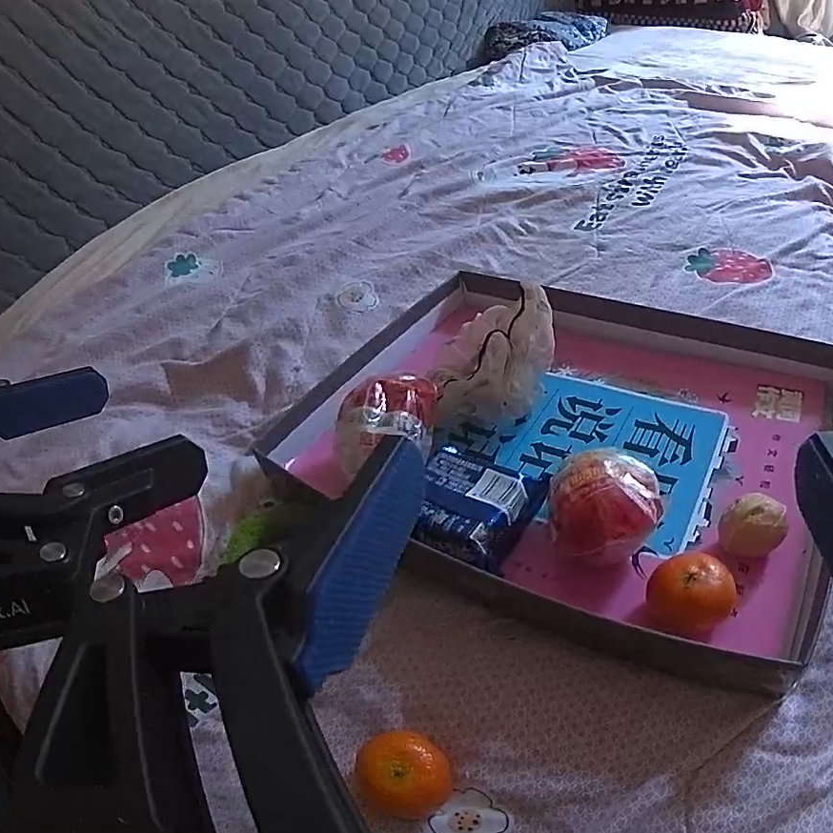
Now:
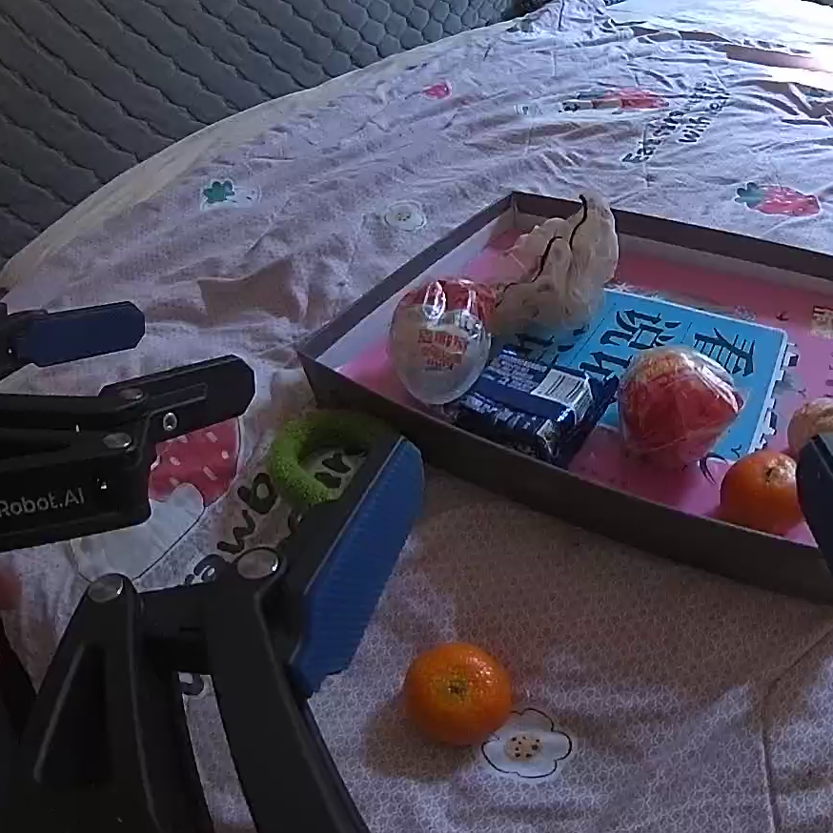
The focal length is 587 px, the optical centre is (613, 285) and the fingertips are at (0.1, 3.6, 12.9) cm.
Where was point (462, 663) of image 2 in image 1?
[404, 750]
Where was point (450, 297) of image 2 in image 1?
[390, 398]
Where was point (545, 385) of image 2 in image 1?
[480, 486]
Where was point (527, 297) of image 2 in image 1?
[466, 393]
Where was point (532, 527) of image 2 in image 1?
[470, 621]
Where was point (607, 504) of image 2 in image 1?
[538, 605]
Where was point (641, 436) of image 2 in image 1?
[568, 541]
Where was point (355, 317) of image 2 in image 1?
[303, 412]
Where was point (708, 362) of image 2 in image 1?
[634, 465]
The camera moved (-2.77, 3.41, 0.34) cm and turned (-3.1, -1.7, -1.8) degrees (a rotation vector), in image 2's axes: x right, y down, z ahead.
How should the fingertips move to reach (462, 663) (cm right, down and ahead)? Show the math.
In image 1: (404, 750)
Lens distortion: too large to triangulate
Depth ≈ 16.9 cm
Right of the camera ≈ -5.3 cm
Down from the camera ≈ 13.2 cm
Offset = (right, down, depth) − fingertips = (-5.3, 13.2, 16.9) − (0.1, 3.6, 12.9) = (-5.4, 9.6, 4.0) cm
Is that point where the fingertips would close? no
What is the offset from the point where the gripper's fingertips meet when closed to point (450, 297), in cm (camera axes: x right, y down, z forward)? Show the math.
In image 1: (390, 398)
Lens distortion: too large to triangulate
Depth ≈ 29.7 cm
Right of the camera ≈ -8.5 cm
Down from the camera ≈ 0.6 cm
Offset = (right, down, depth) − fingertips = (-8.5, 0.6, 29.7) − (0.1, 3.6, 12.9) = (-8.6, -3.0, 16.8) cm
Is that point where the fingertips would close? no
